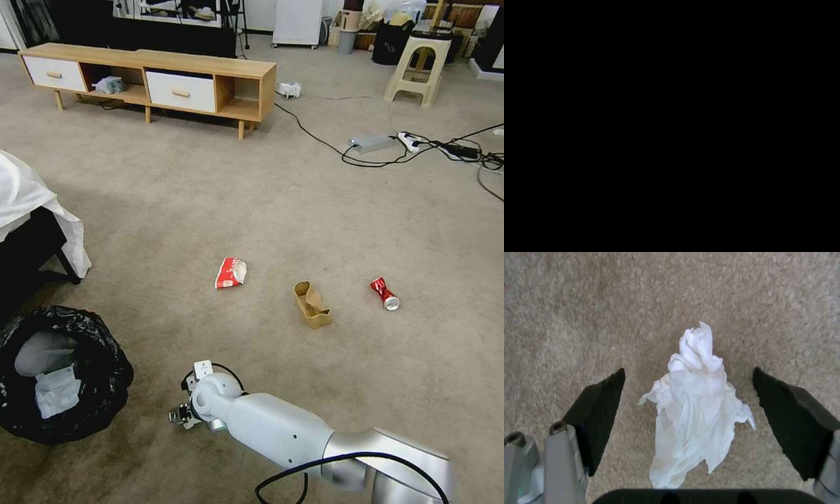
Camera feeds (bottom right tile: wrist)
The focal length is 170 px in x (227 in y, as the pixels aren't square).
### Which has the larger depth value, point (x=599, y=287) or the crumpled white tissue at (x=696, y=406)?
Point (x=599, y=287).

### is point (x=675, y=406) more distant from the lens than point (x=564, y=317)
No.

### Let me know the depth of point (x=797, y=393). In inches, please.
3.4 inches.

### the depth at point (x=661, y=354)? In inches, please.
5.2 inches.

